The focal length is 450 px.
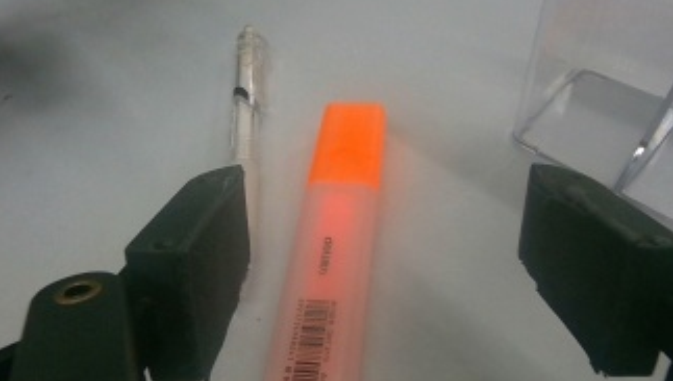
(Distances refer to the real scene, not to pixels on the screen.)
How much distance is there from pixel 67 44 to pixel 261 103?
0.13 meters

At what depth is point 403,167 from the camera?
17.0cm

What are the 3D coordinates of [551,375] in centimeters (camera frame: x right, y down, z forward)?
(5.8, 5.0, 11.8)

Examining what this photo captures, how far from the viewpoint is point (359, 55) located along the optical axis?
0.22 metres

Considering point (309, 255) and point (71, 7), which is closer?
point (309, 255)

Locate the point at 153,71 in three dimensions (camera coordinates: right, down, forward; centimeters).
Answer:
(-9.0, -5.8, 22.7)

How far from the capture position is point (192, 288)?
71 mm

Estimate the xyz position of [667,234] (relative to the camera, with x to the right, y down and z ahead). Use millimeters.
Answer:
(52, 7, 69)

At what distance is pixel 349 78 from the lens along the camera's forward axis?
0.21 m

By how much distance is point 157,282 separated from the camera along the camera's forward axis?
70 millimetres

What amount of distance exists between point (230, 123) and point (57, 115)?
8.6 cm

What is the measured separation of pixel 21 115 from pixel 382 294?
0.19m

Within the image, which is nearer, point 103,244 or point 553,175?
point 553,175

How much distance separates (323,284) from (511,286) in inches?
2.27

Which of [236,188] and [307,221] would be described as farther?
[307,221]

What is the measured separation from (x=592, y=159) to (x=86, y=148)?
20.1cm

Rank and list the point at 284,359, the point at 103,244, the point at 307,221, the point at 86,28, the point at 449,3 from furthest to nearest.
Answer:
the point at 86,28 → the point at 449,3 → the point at 103,244 → the point at 307,221 → the point at 284,359

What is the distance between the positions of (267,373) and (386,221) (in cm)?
6.4

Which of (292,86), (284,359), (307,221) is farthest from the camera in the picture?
(292,86)

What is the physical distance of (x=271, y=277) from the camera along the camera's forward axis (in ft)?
0.48

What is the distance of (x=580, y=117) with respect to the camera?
0.565ft

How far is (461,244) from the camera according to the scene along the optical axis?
14.7 cm

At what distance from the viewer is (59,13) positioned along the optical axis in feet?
0.90
